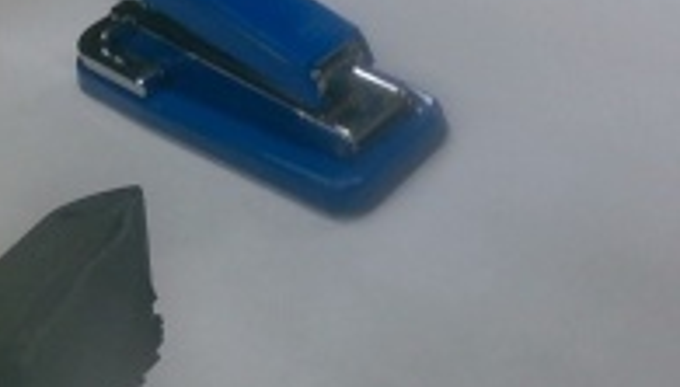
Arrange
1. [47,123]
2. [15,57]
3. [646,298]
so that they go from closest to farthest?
[646,298]
[47,123]
[15,57]

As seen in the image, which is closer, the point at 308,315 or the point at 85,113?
the point at 308,315

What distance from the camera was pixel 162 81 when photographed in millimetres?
246

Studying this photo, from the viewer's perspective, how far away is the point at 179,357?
0.600ft

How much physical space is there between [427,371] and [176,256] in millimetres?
77

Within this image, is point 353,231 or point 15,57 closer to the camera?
point 353,231

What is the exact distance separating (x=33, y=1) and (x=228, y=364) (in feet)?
0.71

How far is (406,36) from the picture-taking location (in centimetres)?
26.6

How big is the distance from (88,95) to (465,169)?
0.450ft

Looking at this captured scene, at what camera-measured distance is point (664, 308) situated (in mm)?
171

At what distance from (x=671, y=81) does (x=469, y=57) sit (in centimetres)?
6.4

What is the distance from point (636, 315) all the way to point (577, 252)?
2.2cm

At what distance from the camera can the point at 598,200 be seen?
0.20 metres

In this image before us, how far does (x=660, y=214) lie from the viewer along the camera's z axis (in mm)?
191

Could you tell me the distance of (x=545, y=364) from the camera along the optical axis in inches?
6.53

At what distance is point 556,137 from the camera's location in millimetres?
217

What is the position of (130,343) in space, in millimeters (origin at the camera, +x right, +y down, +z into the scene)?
(-25, 18, 93)

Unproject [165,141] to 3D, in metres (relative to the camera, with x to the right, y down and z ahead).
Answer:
(-0.055, -0.017, 0.242)

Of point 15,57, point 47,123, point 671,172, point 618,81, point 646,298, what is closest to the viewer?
point 646,298

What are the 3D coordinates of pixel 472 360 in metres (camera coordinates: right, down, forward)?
(0.030, 0.037, 0.169)

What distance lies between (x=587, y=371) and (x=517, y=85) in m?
0.10

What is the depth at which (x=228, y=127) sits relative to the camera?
0.738ft

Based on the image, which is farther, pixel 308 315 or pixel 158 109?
pixel 158 109
